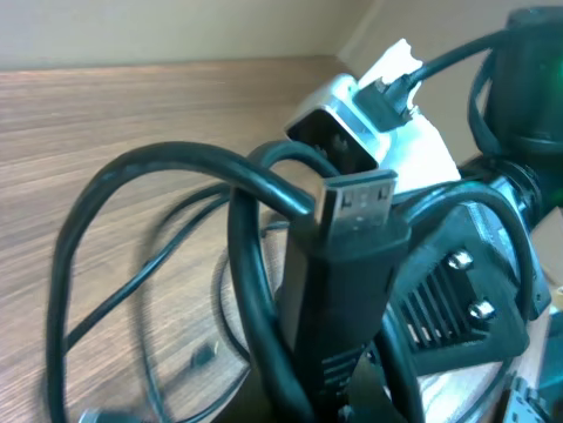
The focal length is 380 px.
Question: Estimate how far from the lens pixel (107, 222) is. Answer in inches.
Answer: 16.8 in

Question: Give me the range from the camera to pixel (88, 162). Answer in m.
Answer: 0.460 m

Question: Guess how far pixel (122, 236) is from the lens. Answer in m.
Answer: 0.424 m

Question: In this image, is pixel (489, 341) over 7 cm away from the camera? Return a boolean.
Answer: true

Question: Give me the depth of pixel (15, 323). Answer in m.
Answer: 0.335 m

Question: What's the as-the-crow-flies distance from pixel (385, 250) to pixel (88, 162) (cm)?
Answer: 46.6 cm

